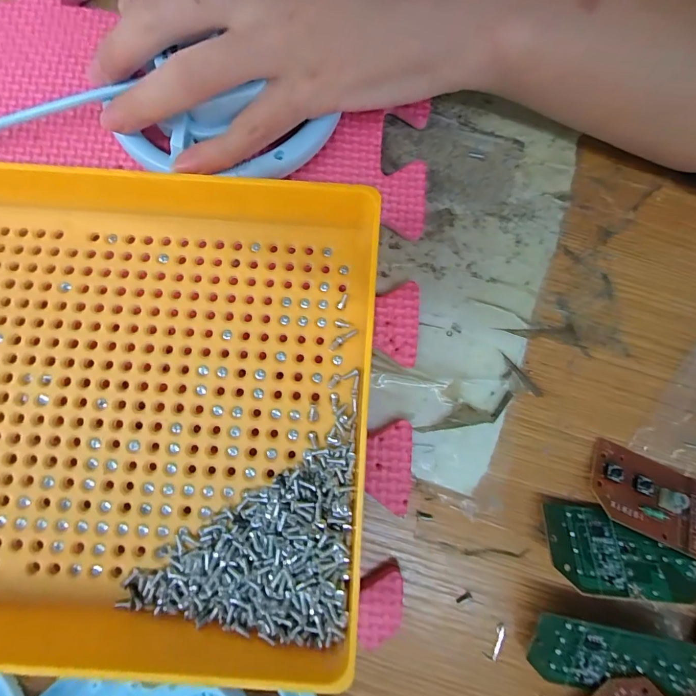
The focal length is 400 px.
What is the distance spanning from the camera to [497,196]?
0.176 m

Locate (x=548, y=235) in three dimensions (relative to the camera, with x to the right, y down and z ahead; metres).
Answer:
(0.091, -0.051, 0.173)

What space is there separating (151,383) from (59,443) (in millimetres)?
38

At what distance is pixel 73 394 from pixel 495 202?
188 millimetres

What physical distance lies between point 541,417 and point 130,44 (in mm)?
215

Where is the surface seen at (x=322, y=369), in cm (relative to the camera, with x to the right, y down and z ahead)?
(-0.9, 0.7, 15.0)

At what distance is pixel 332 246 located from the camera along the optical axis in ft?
0.505

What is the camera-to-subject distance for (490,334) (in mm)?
167

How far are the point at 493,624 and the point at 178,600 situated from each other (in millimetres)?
115

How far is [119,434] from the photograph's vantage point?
5.87 inches

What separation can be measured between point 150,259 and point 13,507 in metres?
0.098

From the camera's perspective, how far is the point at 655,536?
15.0 cm

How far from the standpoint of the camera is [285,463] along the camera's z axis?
0.147m

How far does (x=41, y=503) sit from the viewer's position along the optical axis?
148 millimetres

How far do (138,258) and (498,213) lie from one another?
6.02 inches

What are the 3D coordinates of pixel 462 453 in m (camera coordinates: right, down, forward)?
(0.047, 0.042, 0.163)

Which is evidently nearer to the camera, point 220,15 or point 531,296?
point 220,15

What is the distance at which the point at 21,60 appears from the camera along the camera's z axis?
0.182 m

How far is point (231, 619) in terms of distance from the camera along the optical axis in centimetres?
13.2
